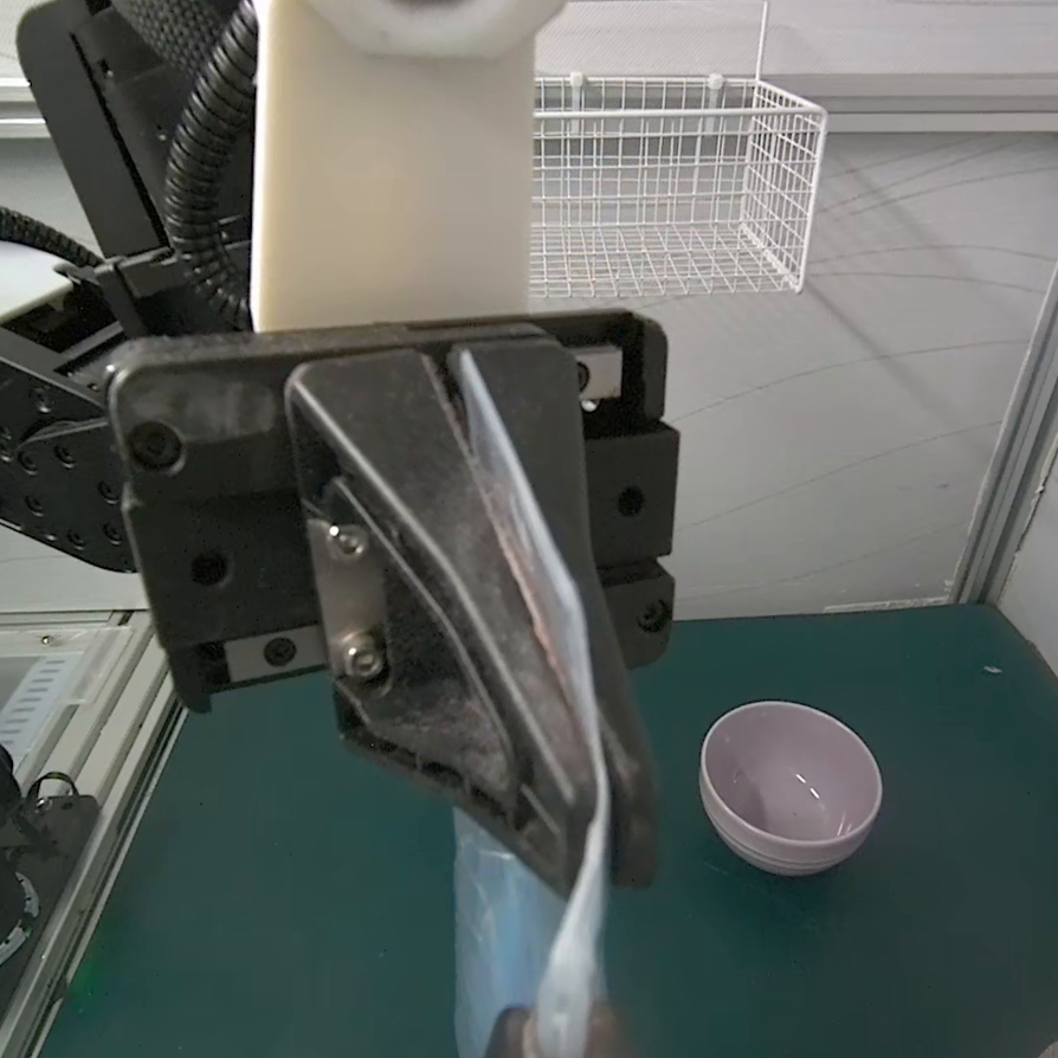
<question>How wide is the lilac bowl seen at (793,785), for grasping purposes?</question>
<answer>about 11.7 cm</answer>
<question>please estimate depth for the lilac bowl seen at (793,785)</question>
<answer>about 58.2 cm</answer>
